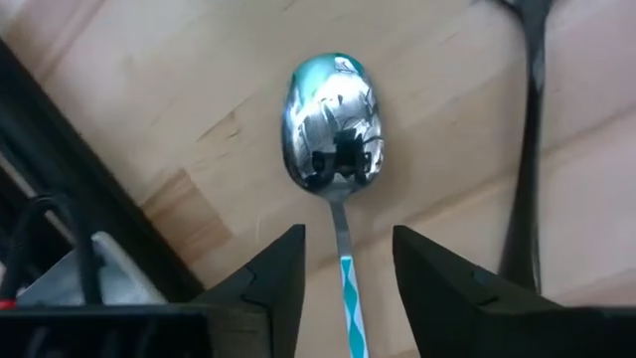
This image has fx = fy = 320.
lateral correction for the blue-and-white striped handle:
Right by 0.7 cm.
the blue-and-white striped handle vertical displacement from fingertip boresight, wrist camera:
Down by 5.1 cm.
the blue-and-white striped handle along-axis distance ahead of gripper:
1.4 cm.
